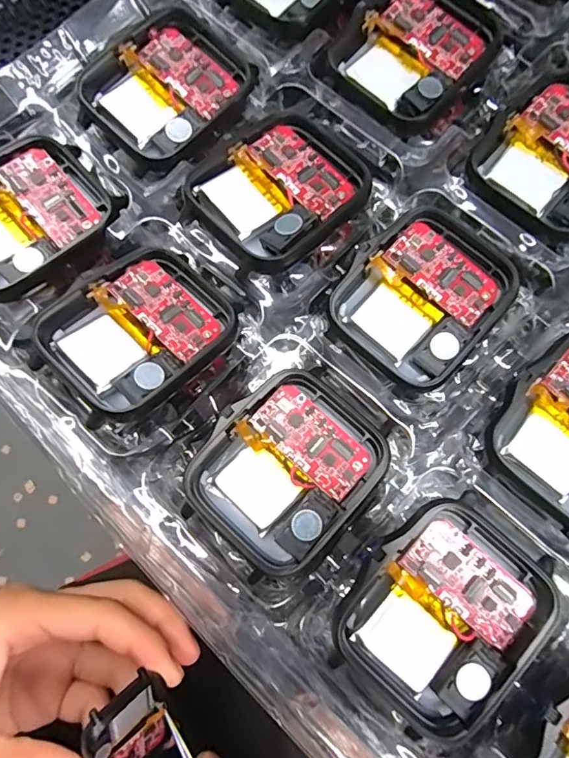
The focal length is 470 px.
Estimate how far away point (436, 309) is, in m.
0.120
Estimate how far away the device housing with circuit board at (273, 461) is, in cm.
11.4
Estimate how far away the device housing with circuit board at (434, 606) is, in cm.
10.3
